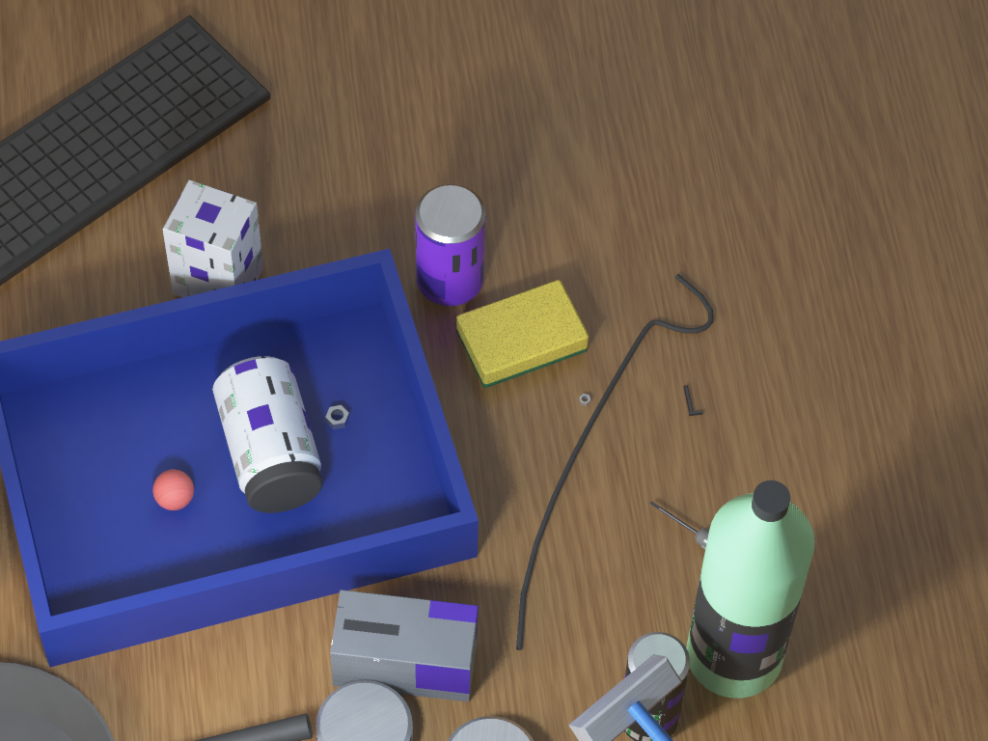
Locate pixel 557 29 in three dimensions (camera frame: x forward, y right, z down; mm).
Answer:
(2801, 65, -352)

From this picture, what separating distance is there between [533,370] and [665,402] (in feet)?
0.427

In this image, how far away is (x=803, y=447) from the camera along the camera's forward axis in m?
2.563

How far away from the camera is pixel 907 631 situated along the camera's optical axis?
247.1 cm

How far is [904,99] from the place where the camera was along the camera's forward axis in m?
2.765

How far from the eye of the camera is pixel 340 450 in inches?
100.35

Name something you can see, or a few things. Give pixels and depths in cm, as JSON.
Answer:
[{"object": "ball", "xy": [173, 489], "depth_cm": 248.5}, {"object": "bottle", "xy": [749, 591], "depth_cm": 224.4}]

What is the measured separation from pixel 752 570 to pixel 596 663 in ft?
0.893

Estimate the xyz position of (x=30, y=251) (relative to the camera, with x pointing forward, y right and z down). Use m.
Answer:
(2.638, -0.451, -0.116)

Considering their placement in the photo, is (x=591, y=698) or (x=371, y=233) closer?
(x=591, y=698)

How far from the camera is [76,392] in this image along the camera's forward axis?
2574mm

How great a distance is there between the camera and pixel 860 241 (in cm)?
267.9

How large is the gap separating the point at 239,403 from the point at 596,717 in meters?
0.570

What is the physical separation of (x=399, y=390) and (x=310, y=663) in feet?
0.956

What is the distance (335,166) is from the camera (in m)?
2.711

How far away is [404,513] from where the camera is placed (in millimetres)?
2517

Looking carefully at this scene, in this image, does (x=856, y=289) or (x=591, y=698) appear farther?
(x=856, y=289)

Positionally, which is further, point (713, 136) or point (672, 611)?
point (713, 136)
